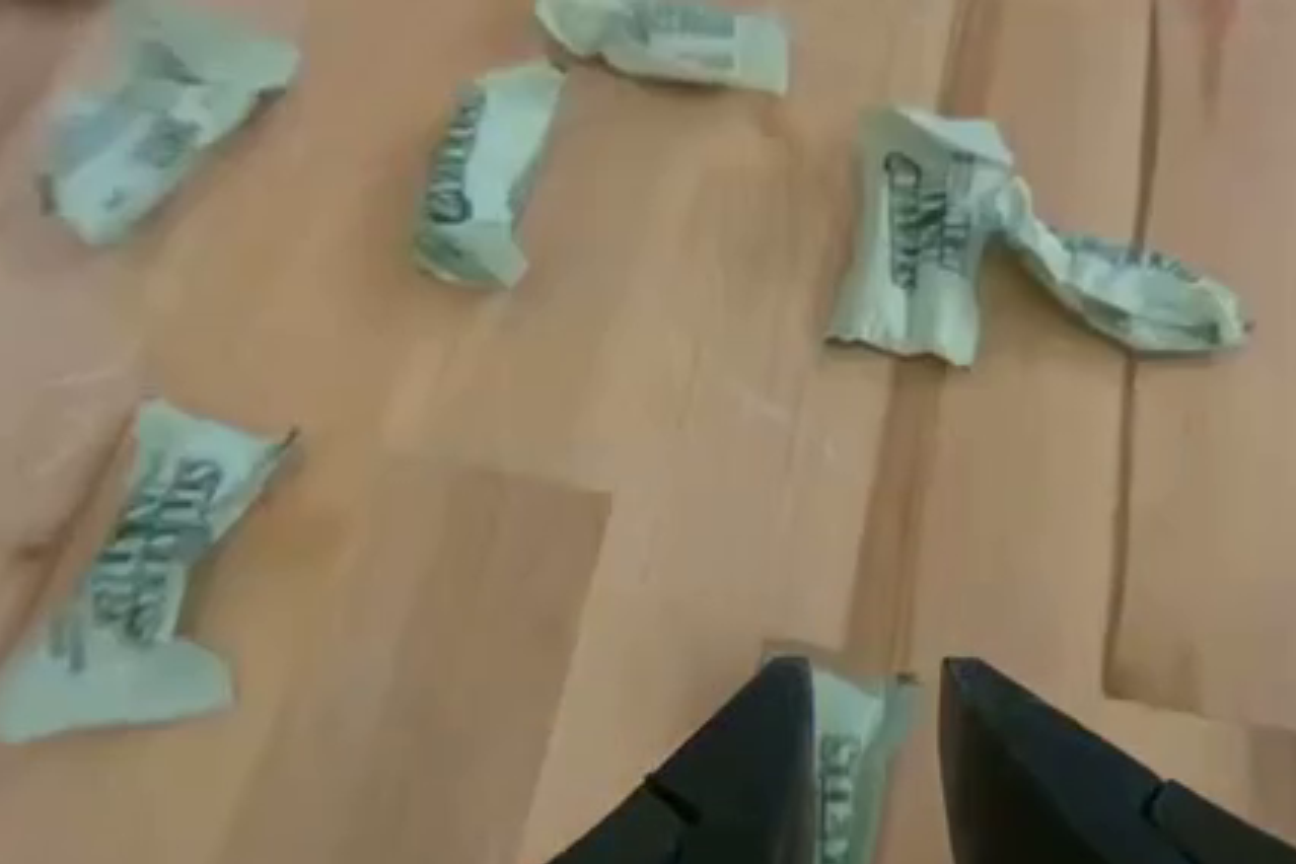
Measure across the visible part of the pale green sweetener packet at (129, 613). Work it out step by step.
True size ≈ 5.1 cm
Edge pixels: (100, 726), (183, 415)
Size in pixels = sqrt((183 - 100)^2 + (726 - 415)^2) = 322 px
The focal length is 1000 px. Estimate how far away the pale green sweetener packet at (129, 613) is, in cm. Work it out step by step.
Distance = focal length * true size / size in pixels = 1000 * 5.1 / 322 = 15.8 cm
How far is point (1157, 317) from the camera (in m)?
0.182
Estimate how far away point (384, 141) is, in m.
0.196
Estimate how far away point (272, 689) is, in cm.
15.7
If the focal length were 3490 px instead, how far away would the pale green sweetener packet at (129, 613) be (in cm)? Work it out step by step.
Distance = focal length * true size / size in pixels = 3490 * 5.1 / 322 = 55.3 cm
